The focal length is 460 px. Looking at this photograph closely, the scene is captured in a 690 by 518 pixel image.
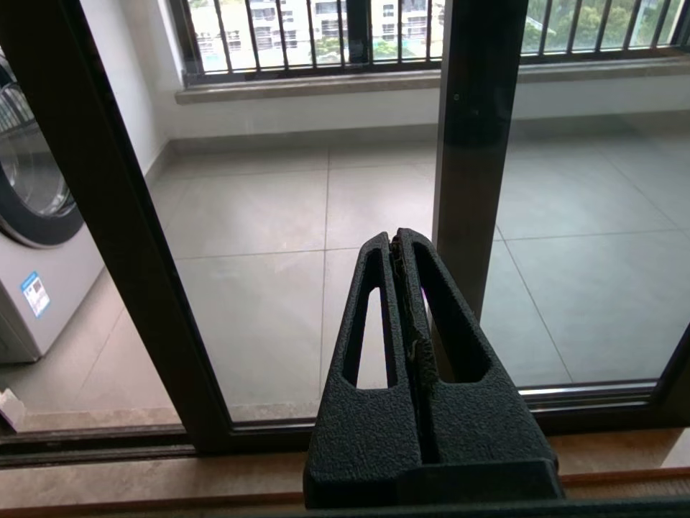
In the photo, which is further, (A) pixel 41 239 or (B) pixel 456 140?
(A) pixel 41 239

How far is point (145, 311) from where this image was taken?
2.249 feet

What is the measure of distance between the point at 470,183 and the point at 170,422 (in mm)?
804

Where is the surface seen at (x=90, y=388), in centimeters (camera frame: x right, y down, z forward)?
(-60.4, 30.9, 110.2)

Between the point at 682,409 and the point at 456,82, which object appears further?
the point at 682,409

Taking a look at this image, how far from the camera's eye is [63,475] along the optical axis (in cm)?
92.7

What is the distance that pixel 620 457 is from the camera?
829 millimetres

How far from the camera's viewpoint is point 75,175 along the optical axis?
54.8 centimetres

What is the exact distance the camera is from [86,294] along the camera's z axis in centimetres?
131.9

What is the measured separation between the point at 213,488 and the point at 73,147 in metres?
0.659

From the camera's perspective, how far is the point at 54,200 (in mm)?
1158

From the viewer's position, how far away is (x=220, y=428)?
875 millimetres

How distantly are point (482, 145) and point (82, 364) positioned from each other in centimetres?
109.6

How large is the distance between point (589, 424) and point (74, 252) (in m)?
1.297

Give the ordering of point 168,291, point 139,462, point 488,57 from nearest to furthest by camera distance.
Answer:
point 488,57, point 168,291, point 139,462

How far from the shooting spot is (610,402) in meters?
0.831

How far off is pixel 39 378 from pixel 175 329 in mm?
668

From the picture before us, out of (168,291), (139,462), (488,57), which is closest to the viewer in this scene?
(488,57)

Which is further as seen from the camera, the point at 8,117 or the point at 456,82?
the point at 8,117

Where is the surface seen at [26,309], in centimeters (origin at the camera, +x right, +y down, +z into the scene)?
(-73.8, 11.6, 107.8)

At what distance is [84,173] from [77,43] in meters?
0.147

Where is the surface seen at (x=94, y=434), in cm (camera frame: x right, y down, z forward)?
(-52.5, 36.8, 96.9)

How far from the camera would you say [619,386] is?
831mm
